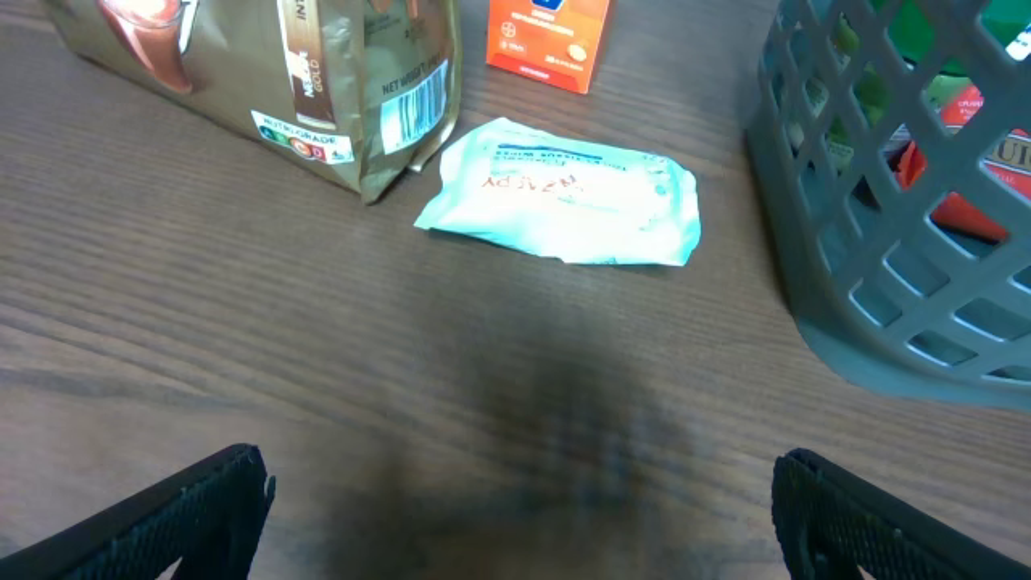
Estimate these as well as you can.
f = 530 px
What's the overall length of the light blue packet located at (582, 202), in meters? 0.126 m
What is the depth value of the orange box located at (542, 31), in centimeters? 30.2 cm
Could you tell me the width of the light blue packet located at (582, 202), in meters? 0.057 m
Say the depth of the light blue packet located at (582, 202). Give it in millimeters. 235 mm
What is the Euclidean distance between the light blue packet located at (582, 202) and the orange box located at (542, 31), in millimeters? 130 mm
